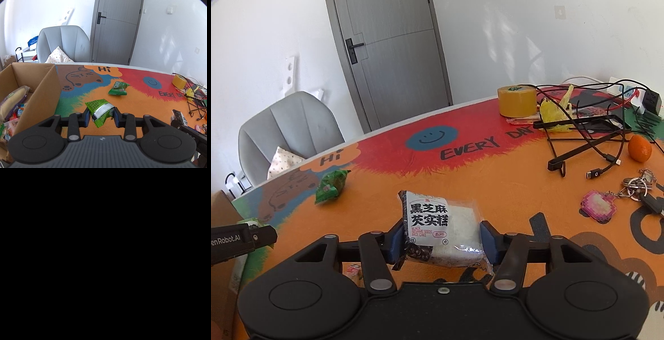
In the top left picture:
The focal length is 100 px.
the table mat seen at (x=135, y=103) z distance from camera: 26.5cm
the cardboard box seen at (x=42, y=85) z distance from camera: 13.3cm
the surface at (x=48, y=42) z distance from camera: 61.3cm
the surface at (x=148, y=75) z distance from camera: 41.9cm
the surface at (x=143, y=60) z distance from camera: 140.7cm
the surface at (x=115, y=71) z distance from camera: 40.3cm
